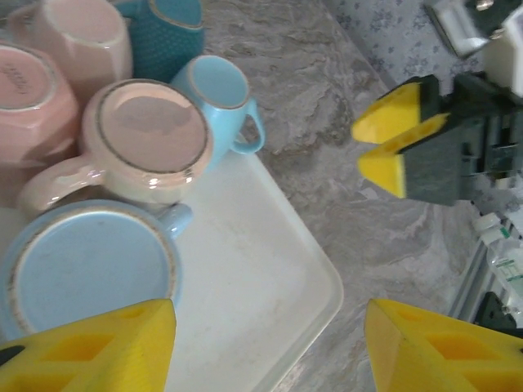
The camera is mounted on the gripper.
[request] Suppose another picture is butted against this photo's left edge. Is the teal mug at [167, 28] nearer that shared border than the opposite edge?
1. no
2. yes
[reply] 2
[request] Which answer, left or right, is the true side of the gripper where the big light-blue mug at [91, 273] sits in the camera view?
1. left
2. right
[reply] 1
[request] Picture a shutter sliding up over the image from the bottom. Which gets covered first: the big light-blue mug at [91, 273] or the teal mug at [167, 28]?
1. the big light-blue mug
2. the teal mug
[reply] 1
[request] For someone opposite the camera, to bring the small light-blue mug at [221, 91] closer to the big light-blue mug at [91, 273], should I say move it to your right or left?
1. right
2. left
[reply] 1
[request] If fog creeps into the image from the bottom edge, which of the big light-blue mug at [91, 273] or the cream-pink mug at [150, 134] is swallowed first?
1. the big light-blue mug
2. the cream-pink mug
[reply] 1
